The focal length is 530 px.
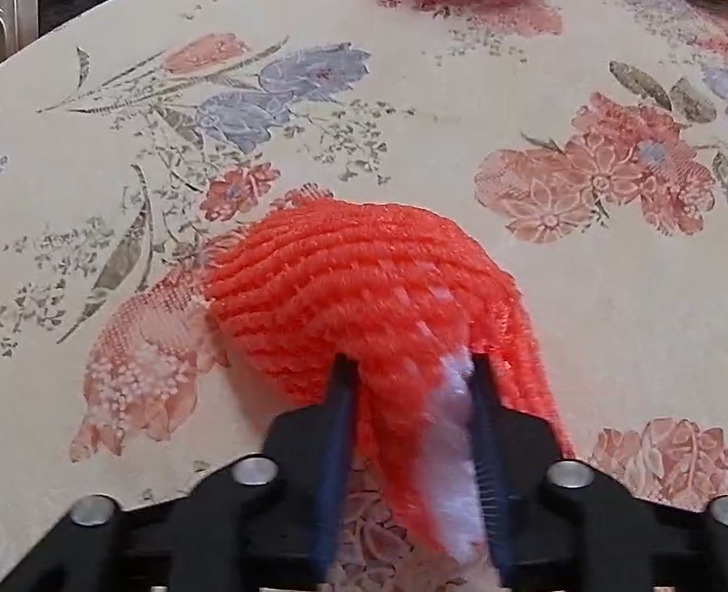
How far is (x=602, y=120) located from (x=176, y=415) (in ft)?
0.846

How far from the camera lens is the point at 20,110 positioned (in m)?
0.277

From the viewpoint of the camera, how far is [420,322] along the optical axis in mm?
114

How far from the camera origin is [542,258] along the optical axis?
0.675 ft

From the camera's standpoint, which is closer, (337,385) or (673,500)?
(337,385)

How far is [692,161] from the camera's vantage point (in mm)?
245

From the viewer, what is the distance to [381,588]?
13.5 centimetres

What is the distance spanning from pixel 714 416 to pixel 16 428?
0.250 meters

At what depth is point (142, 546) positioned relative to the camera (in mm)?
71

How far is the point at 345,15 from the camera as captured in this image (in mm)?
336

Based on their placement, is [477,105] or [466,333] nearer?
[466,333]

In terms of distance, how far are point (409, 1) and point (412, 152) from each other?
18.5 cm

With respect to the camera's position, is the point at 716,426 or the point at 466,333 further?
the point at 716,426

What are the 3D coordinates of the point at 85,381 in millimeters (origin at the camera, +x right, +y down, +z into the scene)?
(-100, 33, 172)

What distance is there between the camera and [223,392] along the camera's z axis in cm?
17.2

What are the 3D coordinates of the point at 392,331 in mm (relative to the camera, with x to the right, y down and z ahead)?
(6, 8, 114)

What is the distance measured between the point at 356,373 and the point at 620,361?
0.112 m

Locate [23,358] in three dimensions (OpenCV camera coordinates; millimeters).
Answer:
(-132, 27, 176)

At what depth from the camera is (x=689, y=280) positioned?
197mm

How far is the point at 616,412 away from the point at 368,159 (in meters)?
0.153

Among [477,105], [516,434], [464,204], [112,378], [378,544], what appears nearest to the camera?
[516,434]

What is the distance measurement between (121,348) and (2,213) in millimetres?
118

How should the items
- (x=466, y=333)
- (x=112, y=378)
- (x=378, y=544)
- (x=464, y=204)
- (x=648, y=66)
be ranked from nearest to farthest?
(x=466, y=333) → (x=378, y=544) → (x=112, y=378) → (x=464, y=204) → (x=648, y=66)
